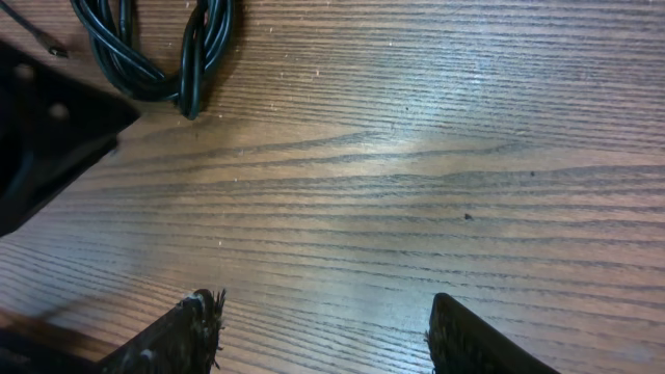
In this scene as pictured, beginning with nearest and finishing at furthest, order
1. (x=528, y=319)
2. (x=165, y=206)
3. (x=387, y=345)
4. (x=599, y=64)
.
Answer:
1. (x=599, y=64)
2. (x=528, y=319)
3. (x=387, y=345)
4. (x=165, y=206)

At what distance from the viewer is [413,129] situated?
17.9cm

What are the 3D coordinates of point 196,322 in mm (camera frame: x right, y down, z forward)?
(-30, 31, 76)

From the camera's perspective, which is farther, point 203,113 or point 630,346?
point 203,113

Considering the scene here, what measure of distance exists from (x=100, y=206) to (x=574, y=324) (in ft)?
1.027

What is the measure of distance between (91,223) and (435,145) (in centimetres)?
25.8

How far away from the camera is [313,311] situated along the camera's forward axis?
21.0 centimetres

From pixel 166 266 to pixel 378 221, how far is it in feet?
0.516

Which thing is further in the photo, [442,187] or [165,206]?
[165,206]

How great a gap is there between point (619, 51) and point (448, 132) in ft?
0.261

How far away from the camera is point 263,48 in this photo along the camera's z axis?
19.9 cm

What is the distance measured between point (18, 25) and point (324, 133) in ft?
0.852

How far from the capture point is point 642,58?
0.147 m

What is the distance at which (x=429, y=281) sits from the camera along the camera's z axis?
0.186 meters

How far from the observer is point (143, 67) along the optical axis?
0.688 feet

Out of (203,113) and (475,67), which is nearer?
(475,67)

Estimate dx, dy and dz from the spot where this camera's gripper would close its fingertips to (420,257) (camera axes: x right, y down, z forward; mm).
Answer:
(50, 5, 92)

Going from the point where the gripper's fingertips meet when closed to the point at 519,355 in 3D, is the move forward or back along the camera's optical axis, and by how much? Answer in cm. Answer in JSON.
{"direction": "back", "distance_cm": 3.4}

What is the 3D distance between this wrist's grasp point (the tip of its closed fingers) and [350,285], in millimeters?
109

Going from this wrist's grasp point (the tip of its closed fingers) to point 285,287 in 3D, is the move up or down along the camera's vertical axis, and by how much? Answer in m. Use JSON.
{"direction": "down", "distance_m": 0.030}

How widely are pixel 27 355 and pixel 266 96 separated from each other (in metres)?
0.293

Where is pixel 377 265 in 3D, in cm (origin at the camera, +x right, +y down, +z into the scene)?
(2.8, 4.6, 19.4)

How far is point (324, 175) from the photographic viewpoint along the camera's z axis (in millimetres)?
197

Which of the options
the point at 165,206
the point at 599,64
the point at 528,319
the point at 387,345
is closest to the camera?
the point at 599,64

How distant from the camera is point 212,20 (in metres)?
0.188

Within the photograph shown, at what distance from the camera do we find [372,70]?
182 mm

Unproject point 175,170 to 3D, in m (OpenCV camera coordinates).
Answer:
(-0.105, -0.010, 0.229)
